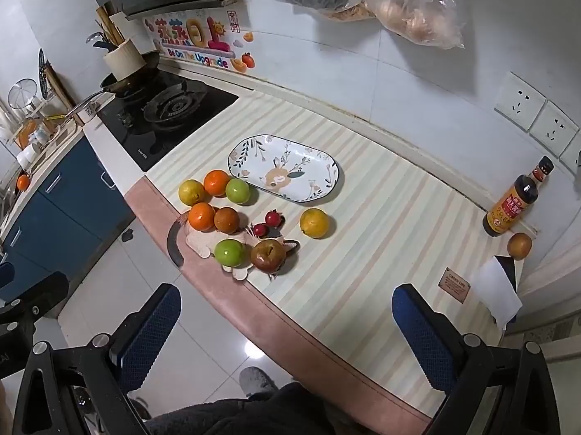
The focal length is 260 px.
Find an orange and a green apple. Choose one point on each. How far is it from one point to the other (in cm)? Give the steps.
Orange: at (202, 214), depth ≈ 52.0 cm
Green apple: at (229, 252), depth ≈ 47.5 cm
Gap in the image plane ≈ 10.0 cm
Depth gap = 52.0 - 47.5 = 4.5 cm
Total distance = √(gap in the image plane² + depth gap²) = √(10.0² + 4.5²) = 11.0 cm
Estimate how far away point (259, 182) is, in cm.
59.0
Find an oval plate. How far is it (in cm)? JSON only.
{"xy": [296, 172], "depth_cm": 59.9}
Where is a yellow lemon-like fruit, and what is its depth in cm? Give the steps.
Position in the image: (314, 222)
Edges: (301, 216), (328, 230)
Size in the image = √((328 - 301)² + (230 - 216)²) = 30 px
True size ≈ 5.9 cm
Depth = focal length × true size / size in the image = 260 × 5.9 / 30 = 51.1 cm
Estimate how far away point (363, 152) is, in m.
0.62
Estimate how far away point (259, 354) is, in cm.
108.3
